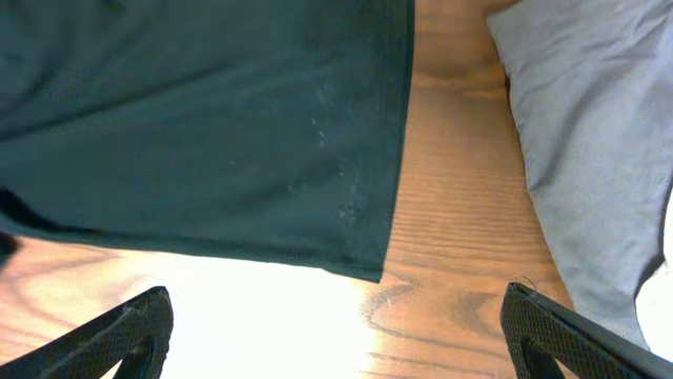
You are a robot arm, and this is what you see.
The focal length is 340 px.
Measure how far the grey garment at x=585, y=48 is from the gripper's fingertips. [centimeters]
33.4 cm
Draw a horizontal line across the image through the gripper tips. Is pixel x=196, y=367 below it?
yes
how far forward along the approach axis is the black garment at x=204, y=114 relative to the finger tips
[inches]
9.3 in
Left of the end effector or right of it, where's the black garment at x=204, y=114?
left
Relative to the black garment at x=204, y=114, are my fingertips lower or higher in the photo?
lower
